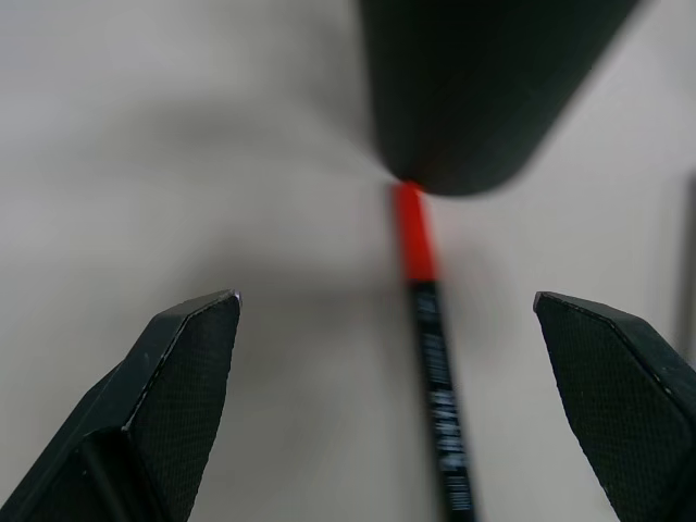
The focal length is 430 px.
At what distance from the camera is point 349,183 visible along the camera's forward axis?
15.5 centimetres

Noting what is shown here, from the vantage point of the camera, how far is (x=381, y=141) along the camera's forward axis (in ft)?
0.487

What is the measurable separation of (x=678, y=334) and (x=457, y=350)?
0.223ft

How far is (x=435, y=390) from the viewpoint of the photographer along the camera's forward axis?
0.125 m

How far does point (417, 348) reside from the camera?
0.434 feet

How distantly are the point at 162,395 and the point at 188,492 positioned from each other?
20 millimetres

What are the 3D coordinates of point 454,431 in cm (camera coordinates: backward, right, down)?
(-12.1, 3.0, 4.7)

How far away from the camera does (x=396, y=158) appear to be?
14.4cm

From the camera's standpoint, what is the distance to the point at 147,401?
2.38 inches

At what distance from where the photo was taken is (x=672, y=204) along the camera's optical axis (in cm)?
14.4

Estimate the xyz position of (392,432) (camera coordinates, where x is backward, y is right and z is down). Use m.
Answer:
(-0.125, 0.013, 0.049)

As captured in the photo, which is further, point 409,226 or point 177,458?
point 409,226

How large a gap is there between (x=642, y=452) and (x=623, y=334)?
1.9cm

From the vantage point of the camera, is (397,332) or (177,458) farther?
(397,332)

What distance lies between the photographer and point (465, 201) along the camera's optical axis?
15.1 centimetres

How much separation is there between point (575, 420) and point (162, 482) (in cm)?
7.7

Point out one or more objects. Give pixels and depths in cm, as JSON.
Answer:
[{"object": "red-capped marker", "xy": [430, 359], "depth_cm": 12.8}]
